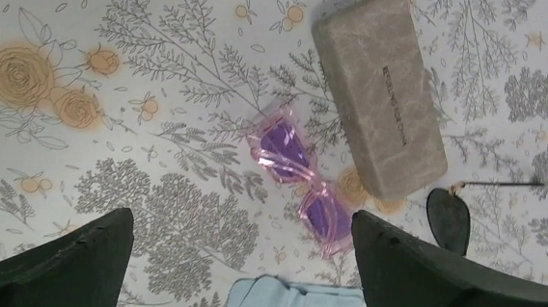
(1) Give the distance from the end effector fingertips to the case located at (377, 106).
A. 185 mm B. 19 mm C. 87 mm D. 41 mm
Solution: A
